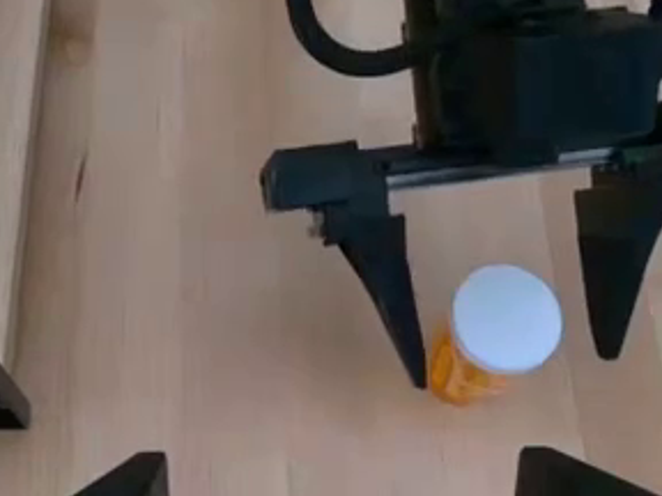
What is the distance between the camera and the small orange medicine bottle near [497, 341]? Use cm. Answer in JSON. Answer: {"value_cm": 29.5}
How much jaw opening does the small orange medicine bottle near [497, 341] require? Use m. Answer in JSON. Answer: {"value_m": 0.041}
